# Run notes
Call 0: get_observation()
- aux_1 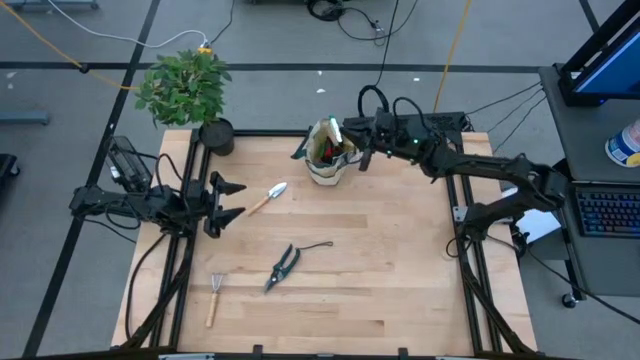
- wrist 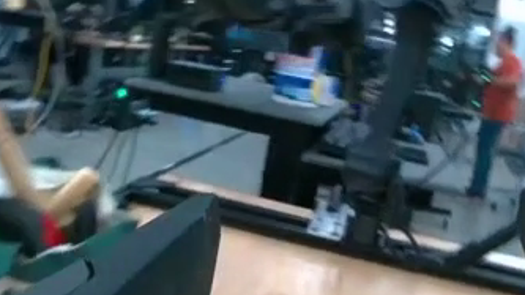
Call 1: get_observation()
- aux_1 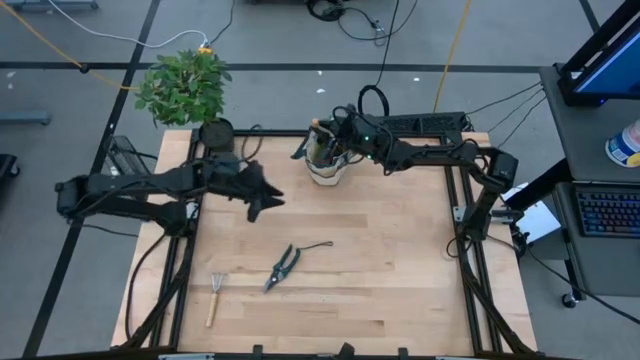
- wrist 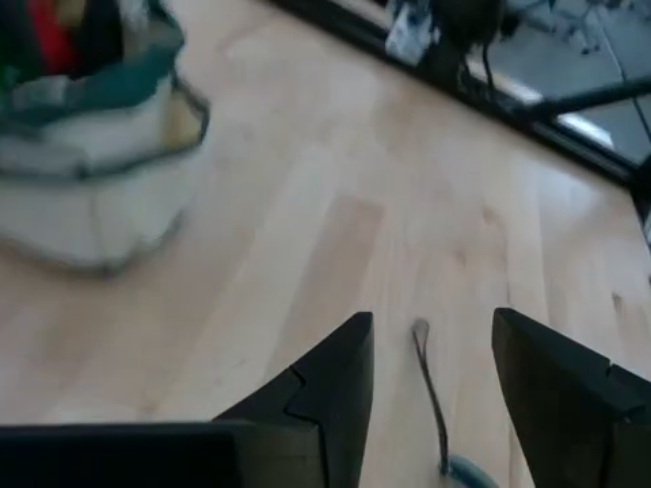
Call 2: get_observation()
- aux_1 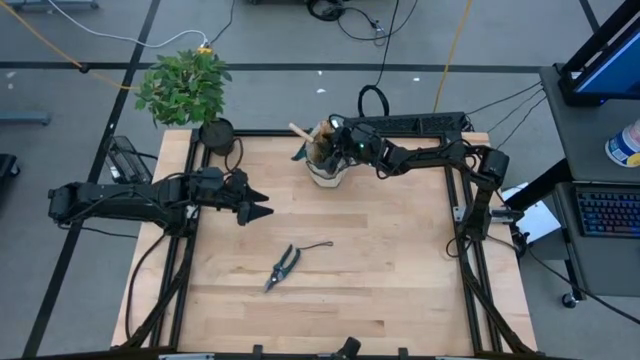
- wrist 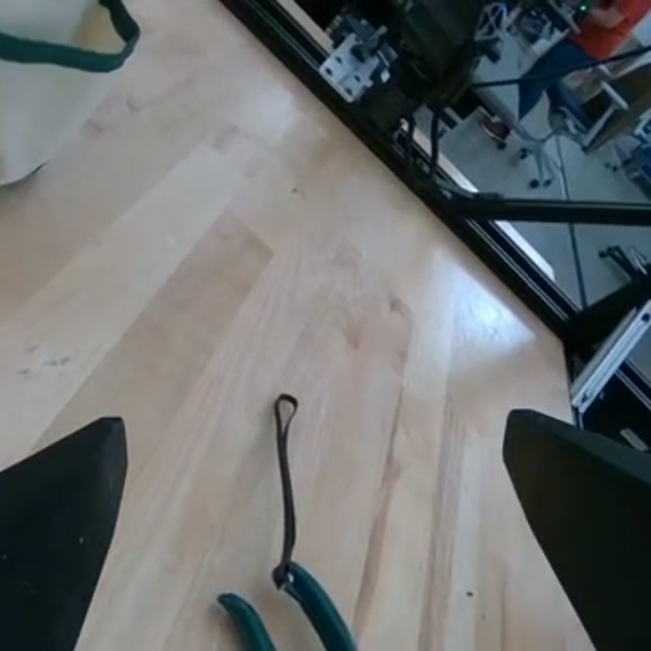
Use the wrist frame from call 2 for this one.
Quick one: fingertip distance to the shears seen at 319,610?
Approximately 0.198 m.
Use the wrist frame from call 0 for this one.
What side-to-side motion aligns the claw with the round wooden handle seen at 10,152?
Should be 0.230 m left.
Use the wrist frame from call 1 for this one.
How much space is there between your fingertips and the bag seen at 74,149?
0.183 m in a straight line.
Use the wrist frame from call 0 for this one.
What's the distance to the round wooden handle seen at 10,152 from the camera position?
0.361 m, roughly.
